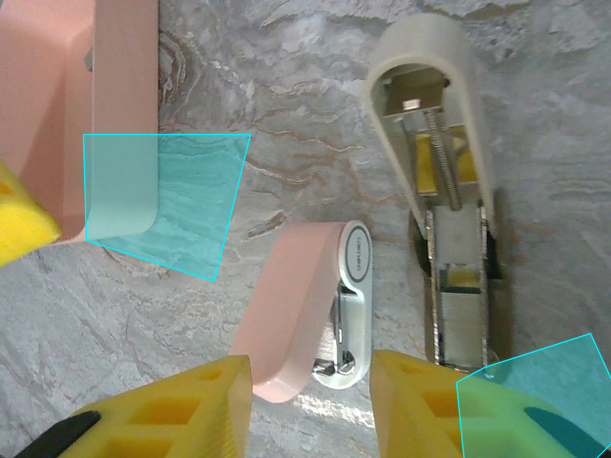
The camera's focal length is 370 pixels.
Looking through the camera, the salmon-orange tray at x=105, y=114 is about 7.6 inches away.
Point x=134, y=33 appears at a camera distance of 8.5 inches.
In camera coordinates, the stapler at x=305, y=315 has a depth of 4.5 inches.
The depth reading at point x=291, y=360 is 4.2 inches.
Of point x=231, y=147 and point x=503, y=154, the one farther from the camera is point x=231, y=147.
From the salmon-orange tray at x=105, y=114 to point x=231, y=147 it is 2.7 inches.
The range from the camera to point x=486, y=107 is 5.1 inches.
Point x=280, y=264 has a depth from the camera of 5.1 inches.
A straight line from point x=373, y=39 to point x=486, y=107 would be 2.2 inches long.
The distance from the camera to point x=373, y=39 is 6.1 inches.
